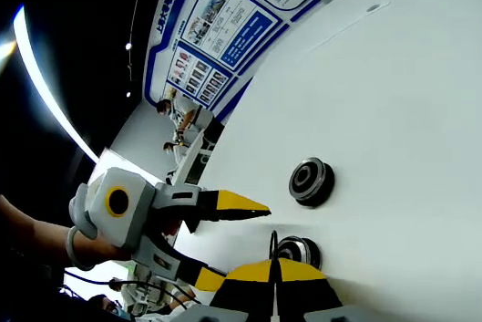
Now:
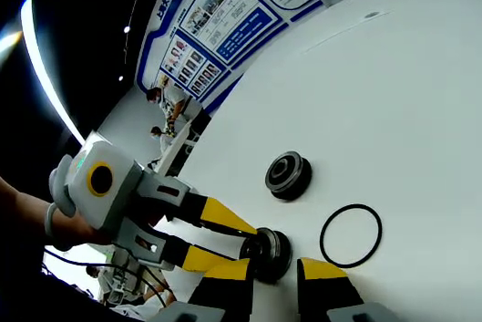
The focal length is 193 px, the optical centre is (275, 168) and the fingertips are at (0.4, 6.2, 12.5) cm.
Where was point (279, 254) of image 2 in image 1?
[310, 261]
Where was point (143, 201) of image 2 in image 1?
[159, 212]
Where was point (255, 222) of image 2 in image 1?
[283, 231]
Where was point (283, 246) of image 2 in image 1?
[313, 253]
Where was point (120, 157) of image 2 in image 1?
[134, 179]
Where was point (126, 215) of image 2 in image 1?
[144, 234]
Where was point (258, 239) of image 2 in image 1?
[287, 247]
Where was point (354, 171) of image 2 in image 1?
[377, 173]
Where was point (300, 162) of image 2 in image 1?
[322, 168]
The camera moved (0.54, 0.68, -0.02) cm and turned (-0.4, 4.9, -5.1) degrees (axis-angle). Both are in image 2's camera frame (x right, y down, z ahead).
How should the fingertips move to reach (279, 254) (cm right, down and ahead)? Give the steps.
In image 1: (310, 261)
Lens distortion: too large to triangulate
Depth ≈ 12.7 cm
Right of the camera ≈ 0.3 cm
Down from the camera ≈ 6.1 cm
From the fingertips = (right, down, depth) − fingertips = (0.3, 6.1, 12.7) − (0.4, 6.2, 12.5) = (-0.1, -0.1, 0.2) cm
Is that point where the fingertips would close? yes
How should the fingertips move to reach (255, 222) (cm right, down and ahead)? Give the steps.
In image 1: (283, 231)
Lens distortion: small
Corrected for the turn = (283, 231) rotated by (0.4, -4.9, 5.1) degrees = (261, 229)
Disparity in y = 229 − 222 = 7 px, too small to triangulate
Depth ≈ 18.8 cm
Right of the camera = (x − centre x) × depth / focal length = (255 − 275) × 18.8 / 193 = -1.9 cm
Down from the camera = (y − centre y) × depth / focal length = (222 − 168) × 18.8 / 193 = 5.3 cm
From the fingertips = (right, down, depth) − fingertips = (-1.9, 5.3, 18.8) − (0.4, 6.2, 12.5) = (-2.3, -0.9, 6.3) cm
Is that point where the fingertips would close? no
